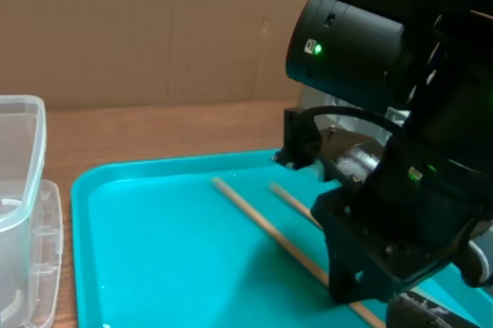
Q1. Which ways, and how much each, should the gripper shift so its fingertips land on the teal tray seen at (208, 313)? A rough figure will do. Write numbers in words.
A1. Right by eleven millimetres / down by one hundred fifty-seven millimetres / forward by one hundred forty-eight millimetres.

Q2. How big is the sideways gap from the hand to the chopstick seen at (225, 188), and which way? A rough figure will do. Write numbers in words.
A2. Right by thirty-three millimetres.

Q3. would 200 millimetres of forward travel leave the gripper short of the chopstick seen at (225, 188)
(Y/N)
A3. Y.

